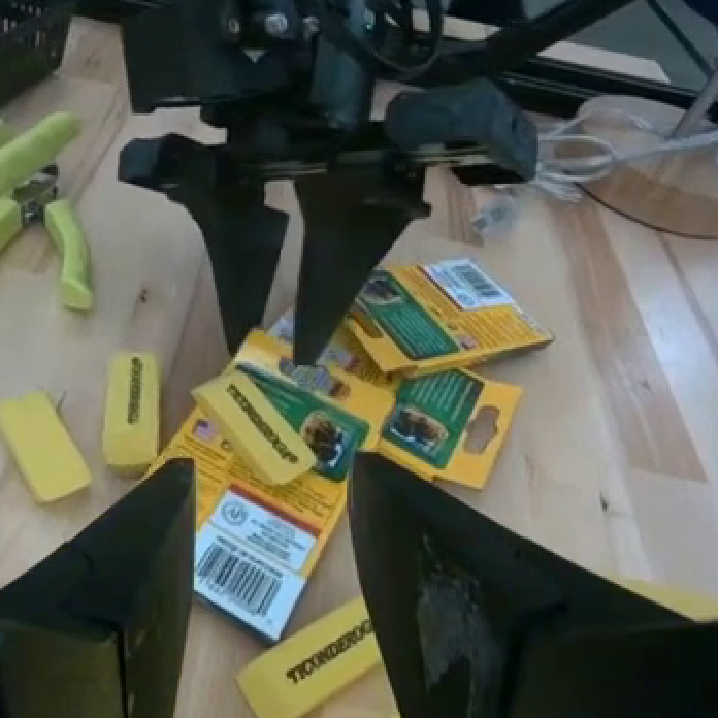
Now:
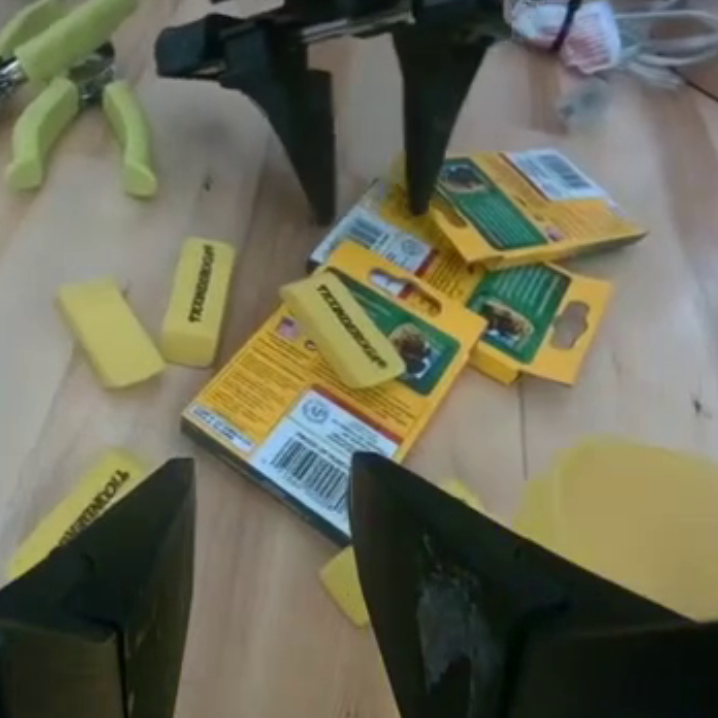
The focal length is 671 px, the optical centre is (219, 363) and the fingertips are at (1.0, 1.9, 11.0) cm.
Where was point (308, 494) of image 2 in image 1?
[230, 599]
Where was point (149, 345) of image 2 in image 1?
[78, 458]
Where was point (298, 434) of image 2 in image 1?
[218, 538]
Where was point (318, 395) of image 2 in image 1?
[236, 495]
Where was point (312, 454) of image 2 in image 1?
[233, 558]
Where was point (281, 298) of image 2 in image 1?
[195, 400]
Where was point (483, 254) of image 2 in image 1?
[399, 364]
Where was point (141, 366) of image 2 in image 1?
[70, 480]
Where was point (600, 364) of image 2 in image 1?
[512, 467]
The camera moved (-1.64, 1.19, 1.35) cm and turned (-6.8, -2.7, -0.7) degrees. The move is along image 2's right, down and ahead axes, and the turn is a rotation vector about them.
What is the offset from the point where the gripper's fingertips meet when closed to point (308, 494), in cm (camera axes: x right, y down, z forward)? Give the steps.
In image 1: (230, 599)
Lens distortion: small
Without the rotation = (230, 599) rotated by (6.8, 2.7, 0.7) degrees = (258, 513)
Disparity in x = 258 - 308 = -50 px
Pixels from centre = 258 - 219 = 39 px
Depth = (focal length * move right - pixels from centre * move ahead) / disparity = (671 * (-1.64) - 39 * 1.35) / (-50) = (-1100.44 - 52.65) / (-50) = -1153.09 / (-50) = 23.1 cm
Right of the camera = (x - centre x) * depth / focal length = (308 - 219) * 23.1 / 671 = 3.1 cm
Down from the camera = (y - centre y) * depth / focal length = (494 - 363) * 23.1 / 671 = 4.5 cm
From the fingertips = (right, down, depth) - fingertips = (3.1, 4.5, 23.1) - (1.0, 1.9, 11.0) = (2.1, 2.6, 12.1) cm
Is that point where the fingertips would close? no
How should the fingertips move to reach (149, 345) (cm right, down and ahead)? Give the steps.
In image 1: (78, 458)
Lens distortion: small
Without the rotation = (78, 458) rotated by (6.8, 2.7, 0.7) degrees = (111, 376)
Disparity in x = 111 - 149 = -38 px
Pixels from centre = 111 - 219 = -108 px
Depth = (focal length * move right - pixels from centre * move ahead) / disparity = (671 * (-1.64) - (-108) * 1.35) / (-38) = (-1100.44 - (-145.8)) / (-38) = -954.64 / (-38) = 25.1 cm
Right of the camera = (x - centre x) * depth / focal length = (149 - 219) * 25.1 / 671 = -2.6 cm
Down from the camera = (y - centre y) * depth / focal length = (345 - 363) * 25.1 / 671 = -0.7 cm
From the fingertips = (right, down, depth) - fingertips = (-2.6, -0.7, 25.1) - (1.0, 1.9, 11.0) = (-3.6, -2.6, 14.1) cm
Is that point where the fingertips would close? no
